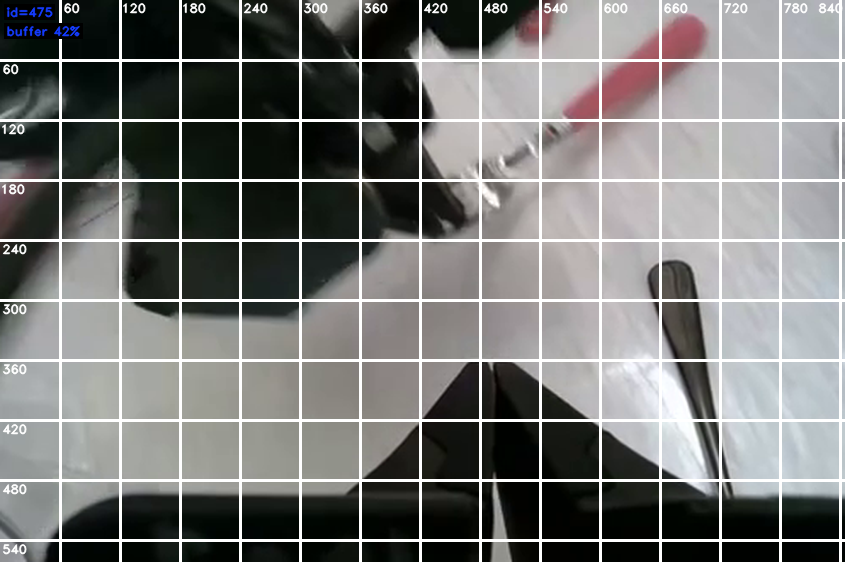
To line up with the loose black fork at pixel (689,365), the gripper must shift right.
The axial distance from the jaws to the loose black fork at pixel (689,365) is 11 centimeters.
